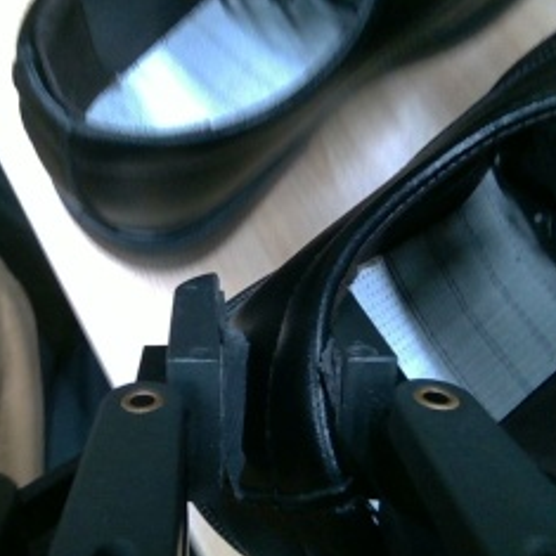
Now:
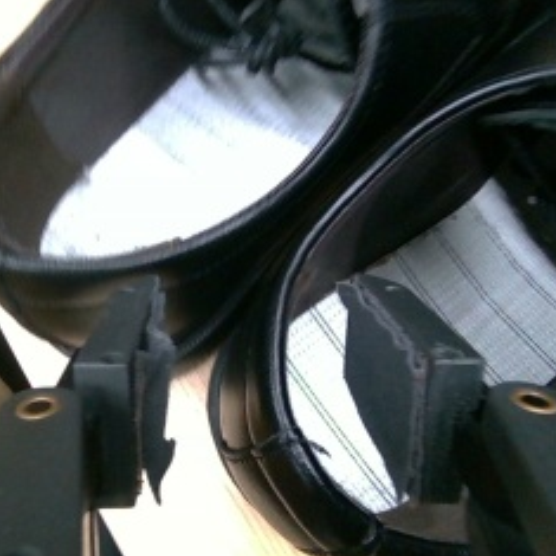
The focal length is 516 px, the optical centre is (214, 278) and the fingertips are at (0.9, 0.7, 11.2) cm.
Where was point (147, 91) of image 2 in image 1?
[176, 9]
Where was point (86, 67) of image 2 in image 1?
out of view
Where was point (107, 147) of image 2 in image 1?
[137, 57]
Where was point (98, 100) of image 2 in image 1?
[135, 14]
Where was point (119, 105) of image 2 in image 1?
[151, 20]
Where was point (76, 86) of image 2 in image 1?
out of view
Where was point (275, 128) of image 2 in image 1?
[285, 54]
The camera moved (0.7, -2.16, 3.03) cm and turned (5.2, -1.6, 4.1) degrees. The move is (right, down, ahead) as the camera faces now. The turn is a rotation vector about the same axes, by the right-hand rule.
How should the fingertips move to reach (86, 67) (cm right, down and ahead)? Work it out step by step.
Same point in image 1: out of view, so can't triangulate
Estimated depth ≈ 15.5 cm
Right of the camera = (x − centre x) × depth ÷ focal length = (86 − 214) × 15.5 ÷ 516 = -3.8 cm
Down from the camera = (y − centre y) × depth ÷ focal length = (67 − 278) × 15.5 ÷ 516 = -6.3 cm
From the fingertips = (right, down, depth) − fingertips = (-3.8, -6.3, 15.5) − (0.9, 0.7, 11.2) = (-4.7, -7.0, 4.3) cm
Between the fingers? no
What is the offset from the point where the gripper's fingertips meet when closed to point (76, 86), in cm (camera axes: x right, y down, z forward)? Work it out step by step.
Same point in image 1: out of view, so can't triangulate
Estimated depth ≈ 15.7 cm
Right of the camera = (x − centre x) × depth ÷ focal length = (76 − 214) × 15.7 ÷ 516 = -4.2 cm
Down from the camera = (y − centre y) × depth ÷ focal length = (86 − 278) × 15.7 ÷ 516 = -5.8 cm
From the fingertips = (right, down, depth) − fingertips = (-4.2, -5.8, 15.7) − (0.9, 0.7, 11.2) = (-5.1, -6.5, 4.5) cm
Between the fingers? no
